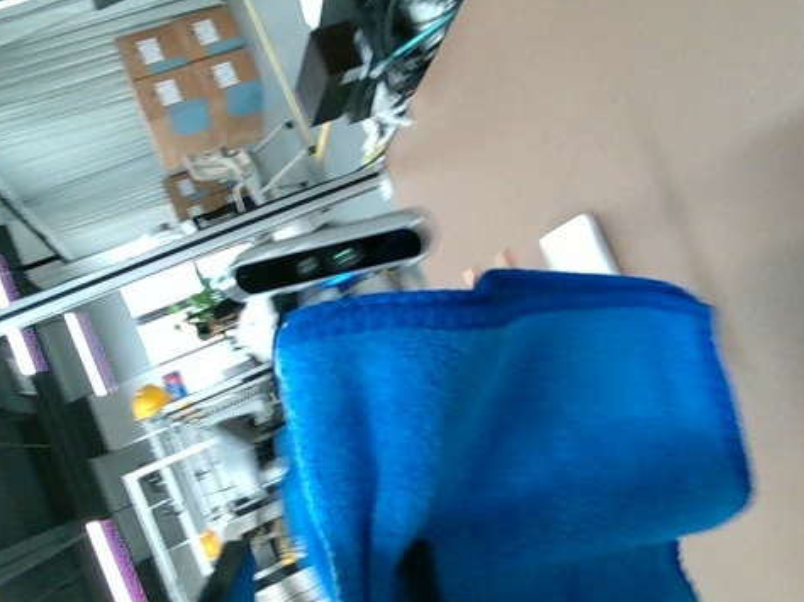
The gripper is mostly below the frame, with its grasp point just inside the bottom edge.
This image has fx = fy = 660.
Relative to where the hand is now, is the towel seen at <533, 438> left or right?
Right

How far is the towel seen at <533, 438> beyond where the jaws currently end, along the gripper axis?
About 6 millimeters

